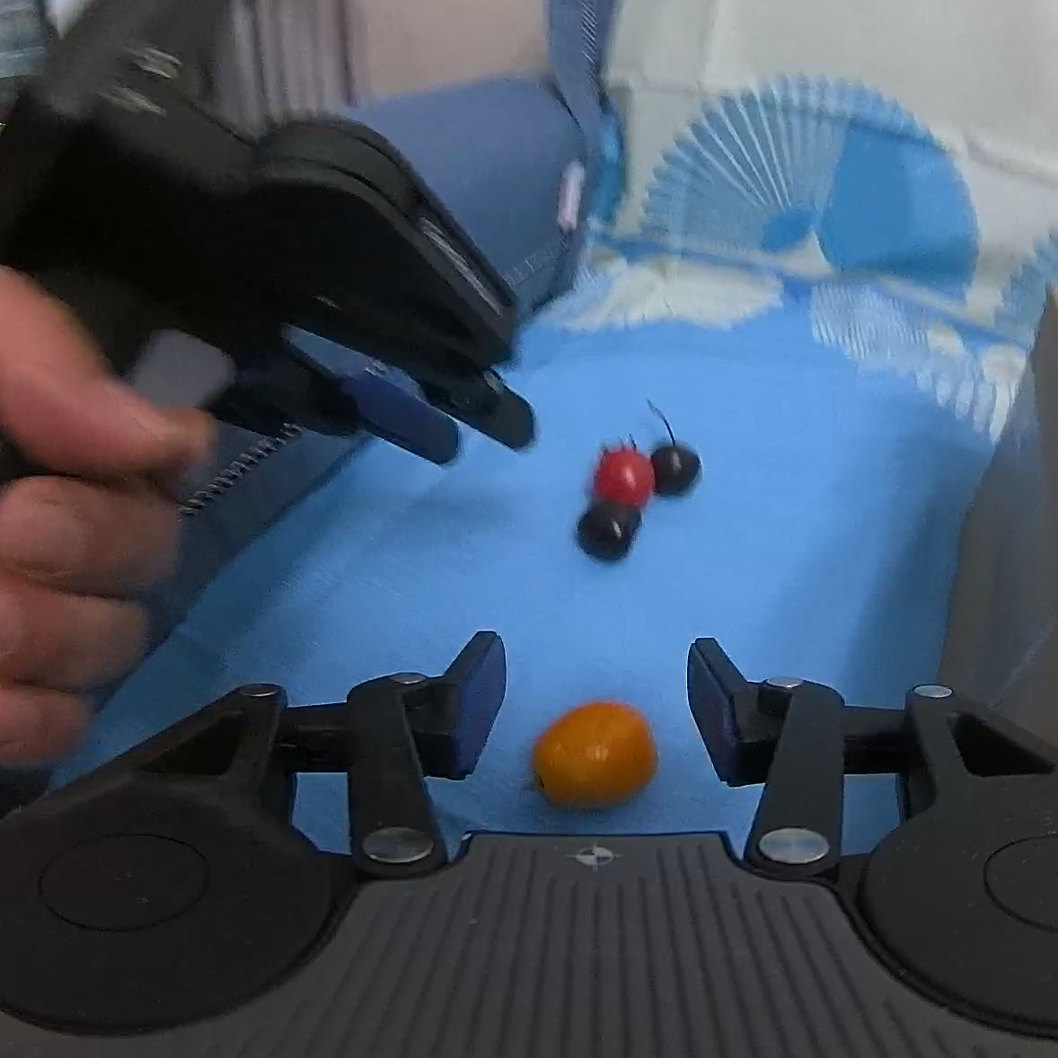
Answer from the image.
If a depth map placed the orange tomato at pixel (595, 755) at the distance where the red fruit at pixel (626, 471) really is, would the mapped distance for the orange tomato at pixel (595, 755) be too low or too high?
too high
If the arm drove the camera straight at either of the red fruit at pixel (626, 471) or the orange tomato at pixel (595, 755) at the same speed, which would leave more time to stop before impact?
the red fruit
